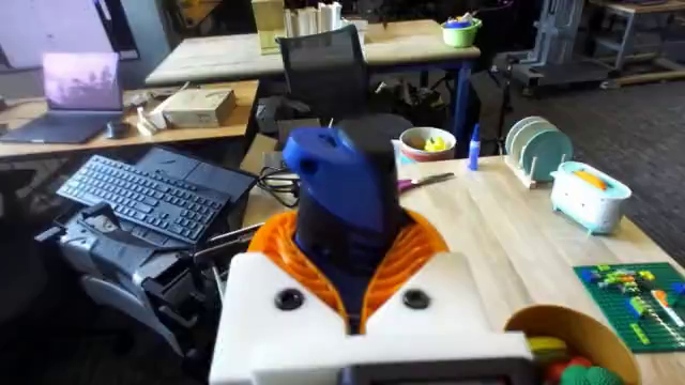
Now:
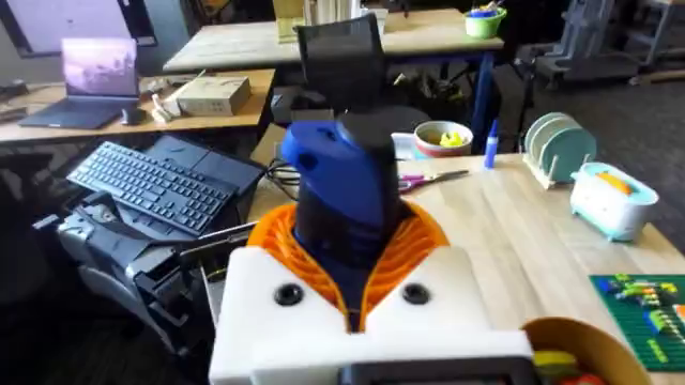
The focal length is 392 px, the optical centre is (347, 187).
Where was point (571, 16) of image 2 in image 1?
[542, 25]
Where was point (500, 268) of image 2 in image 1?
[489, 264]
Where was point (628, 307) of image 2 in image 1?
[611, 294]
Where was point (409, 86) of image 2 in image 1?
[391, 94]
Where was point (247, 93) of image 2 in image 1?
[233, 104]
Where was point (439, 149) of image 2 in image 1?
[424, 153]
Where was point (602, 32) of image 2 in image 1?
[572, 40]
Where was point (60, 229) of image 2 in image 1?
[63, 240]
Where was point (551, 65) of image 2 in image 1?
[526, 72]
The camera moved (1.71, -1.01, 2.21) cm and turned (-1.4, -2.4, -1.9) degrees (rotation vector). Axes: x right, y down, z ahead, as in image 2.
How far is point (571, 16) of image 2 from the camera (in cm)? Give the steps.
Same point in image 1: (542, 25)
Lens distortion: small
With the camera's turn undone = (542, 25) rotated by (1.4, 2.4, 1.9) degrees = (571, 17)
Shift in y = 17 − 16 = 1 px, too small to triangulate
Depth by eye ≈ 342.9 cm
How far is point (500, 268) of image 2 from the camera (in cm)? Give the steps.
Same point in image 1: (489, 264)
Lens distortion: small
With the camera's turn undone = (489, 264) rotated by (1.4, 2.4, 1.9) degrees = (505, 260)
Shift in y = 260 − 268 = -8 px, too small to triangulate
Depth by eye ≈ 68.9 cm
